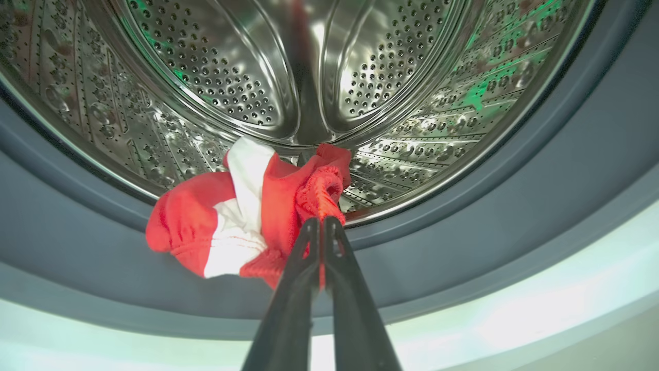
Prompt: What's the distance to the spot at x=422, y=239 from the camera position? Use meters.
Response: ~0.172 meters

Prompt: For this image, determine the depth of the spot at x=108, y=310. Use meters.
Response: ~0.117 meters

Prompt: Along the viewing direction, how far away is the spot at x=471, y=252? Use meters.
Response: ~0.146 meters

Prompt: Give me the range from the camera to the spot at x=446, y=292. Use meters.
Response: ~0.144 meters

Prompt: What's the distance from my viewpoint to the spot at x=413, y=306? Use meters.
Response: ~0.150 meters

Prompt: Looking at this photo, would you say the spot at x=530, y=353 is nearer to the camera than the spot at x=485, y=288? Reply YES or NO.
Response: NO

